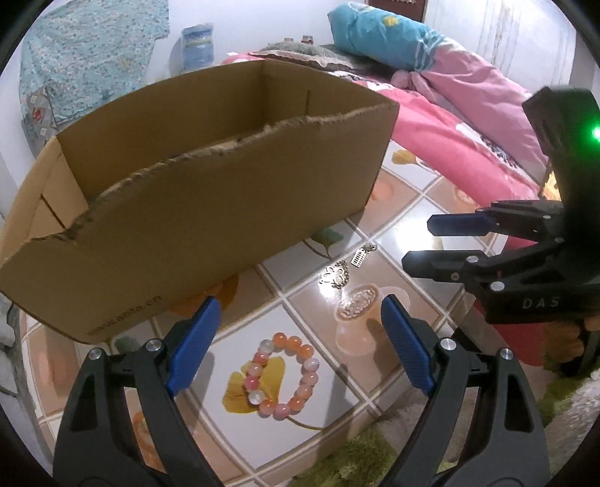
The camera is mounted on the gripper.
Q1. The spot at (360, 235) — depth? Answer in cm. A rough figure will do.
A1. 21 centimeters

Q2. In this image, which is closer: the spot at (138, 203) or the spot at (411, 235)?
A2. the spot at (138, 203)

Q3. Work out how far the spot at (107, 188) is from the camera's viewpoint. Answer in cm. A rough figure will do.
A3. 22 centimeters

